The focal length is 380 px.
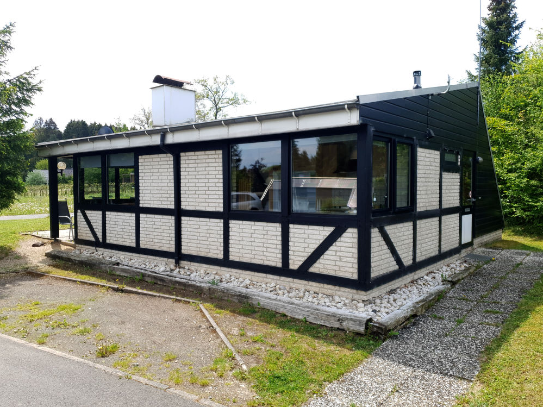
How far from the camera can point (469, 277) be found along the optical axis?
732 centimetres

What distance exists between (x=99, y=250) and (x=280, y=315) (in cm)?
623

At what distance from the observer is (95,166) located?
9.39m

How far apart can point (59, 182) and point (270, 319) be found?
3071 centimetres

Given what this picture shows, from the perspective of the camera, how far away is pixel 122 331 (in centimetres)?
488

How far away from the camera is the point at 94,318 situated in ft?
17.5

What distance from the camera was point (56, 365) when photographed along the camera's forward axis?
3.93 m

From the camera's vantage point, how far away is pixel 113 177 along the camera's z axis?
357 inches

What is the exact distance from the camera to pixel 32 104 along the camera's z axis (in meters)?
10.8

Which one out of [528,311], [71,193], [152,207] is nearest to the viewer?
[528,311]

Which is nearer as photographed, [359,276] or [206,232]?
[359,276]

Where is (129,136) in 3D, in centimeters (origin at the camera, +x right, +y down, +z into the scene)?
(-304, -144, 814)

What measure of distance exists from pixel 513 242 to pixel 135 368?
37.6 feet

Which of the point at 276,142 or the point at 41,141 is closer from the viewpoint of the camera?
the point at 276,142

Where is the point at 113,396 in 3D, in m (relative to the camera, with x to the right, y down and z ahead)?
(-1.38, 1.69, 3.32)

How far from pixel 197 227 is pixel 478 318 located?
4.96 metres

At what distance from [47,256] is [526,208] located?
14.7 m

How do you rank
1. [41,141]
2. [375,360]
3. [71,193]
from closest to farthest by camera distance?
[375,360] < [71,193] < [41,141]

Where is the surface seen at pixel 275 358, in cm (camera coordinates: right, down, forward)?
(4, 162, 400)

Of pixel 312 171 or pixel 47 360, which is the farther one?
pixel 312 171

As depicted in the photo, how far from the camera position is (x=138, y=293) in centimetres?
649

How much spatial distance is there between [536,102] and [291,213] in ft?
39.3

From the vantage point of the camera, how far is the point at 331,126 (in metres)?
5.33
